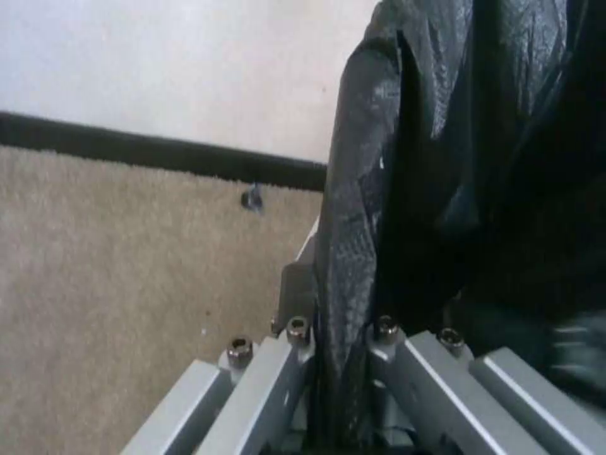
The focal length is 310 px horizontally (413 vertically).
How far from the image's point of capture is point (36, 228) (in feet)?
1.499

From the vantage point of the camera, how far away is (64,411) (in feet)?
1.196

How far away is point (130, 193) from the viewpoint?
0.514 metres

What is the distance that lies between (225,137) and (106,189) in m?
0.205

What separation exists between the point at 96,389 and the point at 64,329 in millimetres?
79

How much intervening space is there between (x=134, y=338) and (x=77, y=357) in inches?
2.57

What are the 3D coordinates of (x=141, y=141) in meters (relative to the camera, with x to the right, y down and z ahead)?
(-0.267, -0.111, 0.511)

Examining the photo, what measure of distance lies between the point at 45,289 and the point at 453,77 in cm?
52.2

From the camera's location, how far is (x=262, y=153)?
0.545 m

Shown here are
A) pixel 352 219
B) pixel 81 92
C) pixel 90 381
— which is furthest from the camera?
pixel 81 92

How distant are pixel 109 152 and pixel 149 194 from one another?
3.38 inches

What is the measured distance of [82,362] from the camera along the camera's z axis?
1.286ft

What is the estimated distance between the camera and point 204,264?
0.490 meters

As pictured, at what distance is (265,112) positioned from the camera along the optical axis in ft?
1.608

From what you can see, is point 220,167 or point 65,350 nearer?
point 65,350

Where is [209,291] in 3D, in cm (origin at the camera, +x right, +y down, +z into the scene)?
(-14.2, 7.0, 47.3)

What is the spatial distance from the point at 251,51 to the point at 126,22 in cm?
15.8

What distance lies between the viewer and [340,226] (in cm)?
10.3

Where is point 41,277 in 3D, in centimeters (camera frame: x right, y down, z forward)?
(-36.4, 5.0, 42.8)

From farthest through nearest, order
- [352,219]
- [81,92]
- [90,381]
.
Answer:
1. [81,92]
2. [90,381]
3. [352,219]

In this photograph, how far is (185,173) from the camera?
552 millimetres

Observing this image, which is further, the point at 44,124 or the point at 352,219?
the point at 44,124

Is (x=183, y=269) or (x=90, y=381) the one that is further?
(x=183, y=269)
